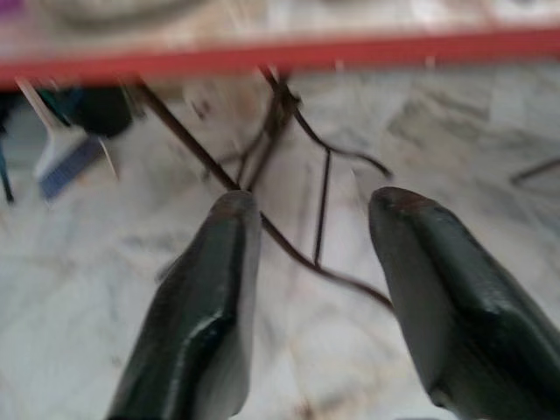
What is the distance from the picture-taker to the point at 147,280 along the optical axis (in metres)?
1.01

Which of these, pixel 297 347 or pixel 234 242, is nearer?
pixel 234 242

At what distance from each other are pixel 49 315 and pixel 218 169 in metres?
0.74

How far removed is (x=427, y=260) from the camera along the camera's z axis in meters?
0.07

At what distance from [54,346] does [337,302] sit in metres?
0.74

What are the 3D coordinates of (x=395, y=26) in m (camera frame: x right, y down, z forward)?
(0.060, -0.094, 0.181)

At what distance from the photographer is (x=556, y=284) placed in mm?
850

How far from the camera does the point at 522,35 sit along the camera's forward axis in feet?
0.56

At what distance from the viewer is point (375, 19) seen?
0.19 meters

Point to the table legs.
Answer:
(262, 130)

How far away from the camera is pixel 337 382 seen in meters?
0.76

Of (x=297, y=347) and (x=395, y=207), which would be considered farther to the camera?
(x=297, y=347)

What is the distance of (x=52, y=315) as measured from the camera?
3.203ft

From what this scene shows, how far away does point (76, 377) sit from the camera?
855 mm

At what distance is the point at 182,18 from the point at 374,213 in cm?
20.4

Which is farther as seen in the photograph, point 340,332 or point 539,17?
point 340,332

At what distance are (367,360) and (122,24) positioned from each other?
782 millimetres

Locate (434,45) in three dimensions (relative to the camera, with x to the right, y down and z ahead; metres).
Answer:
(0.080, -0.084, 0.180)
